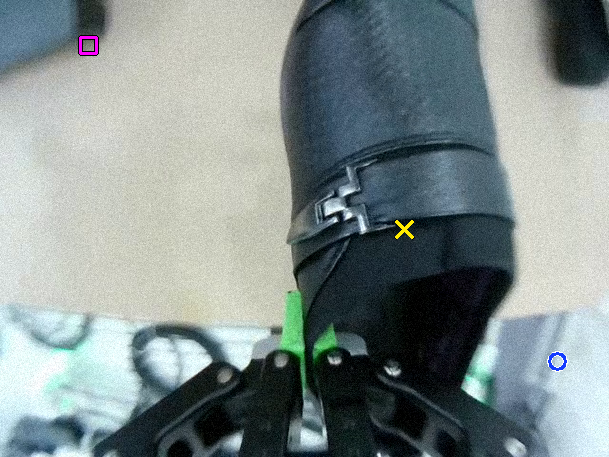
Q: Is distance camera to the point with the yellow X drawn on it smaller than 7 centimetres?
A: no
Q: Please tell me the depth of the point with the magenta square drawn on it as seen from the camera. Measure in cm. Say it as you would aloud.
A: twenty-eight centimetres
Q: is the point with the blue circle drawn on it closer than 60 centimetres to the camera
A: no
